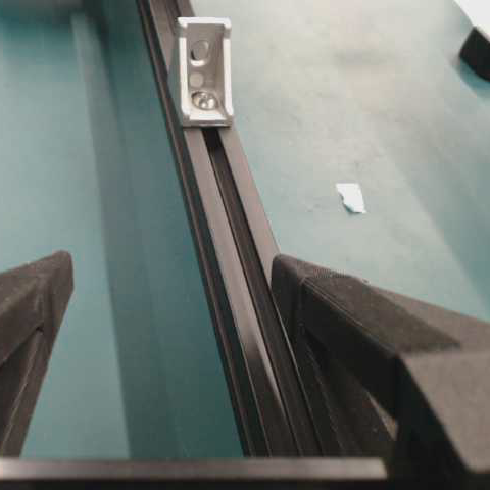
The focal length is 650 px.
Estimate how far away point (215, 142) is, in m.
0.233
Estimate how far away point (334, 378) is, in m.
0.132
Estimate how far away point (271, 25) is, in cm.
36.8
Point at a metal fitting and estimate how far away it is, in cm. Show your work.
Location: (206, 69)
Opposite edges: (169, 71), (230, 71)
Apparent size = 230 - 169 = 61 px
Real size ≈ 2.2 cm
Distance from the camera = focal length × real size / apparent size = 650 × 2.2 / 61 = 23.4 cm
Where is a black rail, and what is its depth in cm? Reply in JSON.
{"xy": [223, 235], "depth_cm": 19.5}
